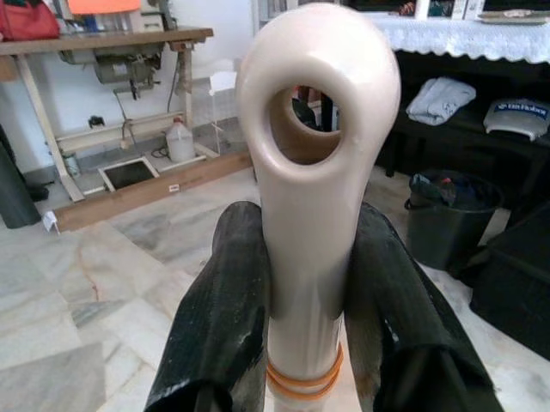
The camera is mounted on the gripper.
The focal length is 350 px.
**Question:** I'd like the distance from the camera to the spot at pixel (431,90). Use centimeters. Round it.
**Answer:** 126

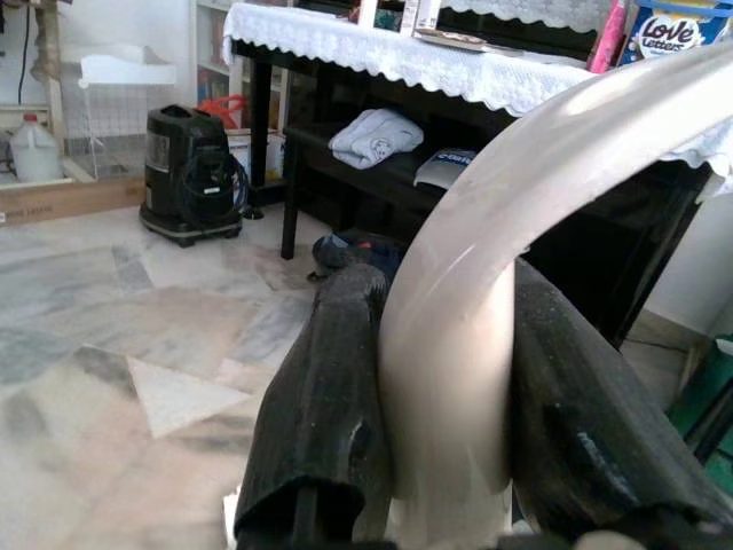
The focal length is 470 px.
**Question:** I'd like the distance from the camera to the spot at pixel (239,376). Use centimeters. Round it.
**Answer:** 106

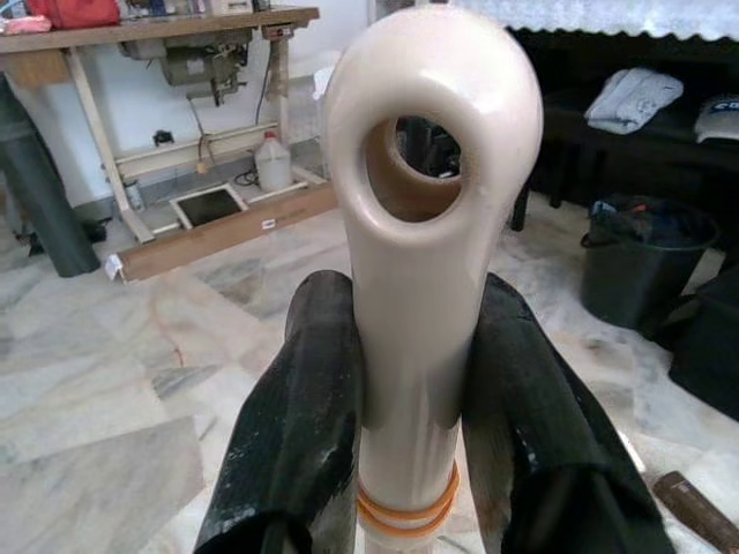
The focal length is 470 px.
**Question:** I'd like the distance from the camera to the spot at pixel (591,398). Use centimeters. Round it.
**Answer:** 7

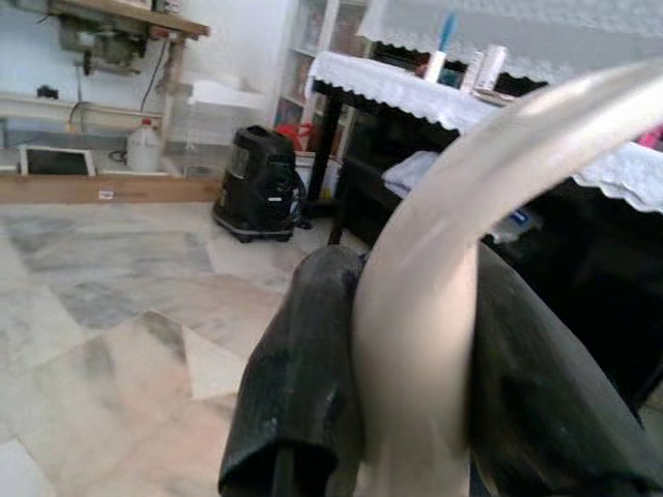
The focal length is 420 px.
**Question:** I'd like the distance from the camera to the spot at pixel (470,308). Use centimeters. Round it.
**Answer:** 6

